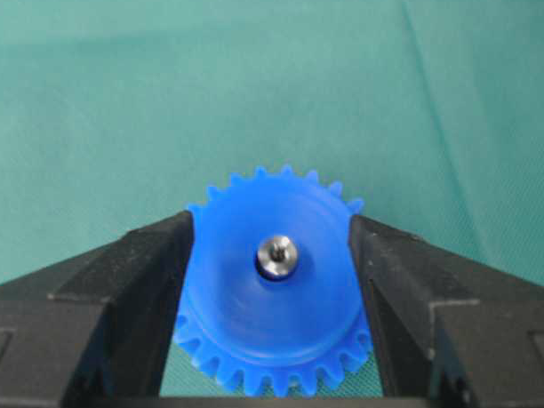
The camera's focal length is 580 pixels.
Q: By how much does the camera's distance to point (87,11) exceed its distance to point (128,307)?
A: ~16.8 centimeters
Q: Give the 3D distance separating point (183,86) and point (128,307).
A: ~16.7 centimeters
Q: What depth does the camera see point (531,315) at?
A: ~8.9 centimeters
Q: 40 centimeters: is point (104,152) farther than that from the camera?
A: no
